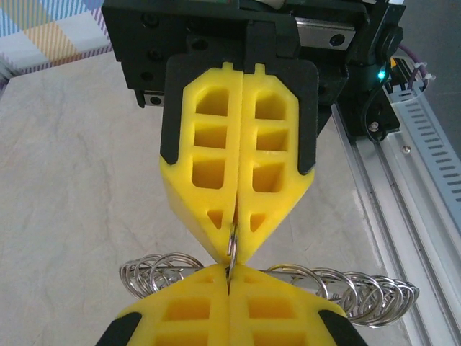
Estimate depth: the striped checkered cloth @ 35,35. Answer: 66.8 centimetres
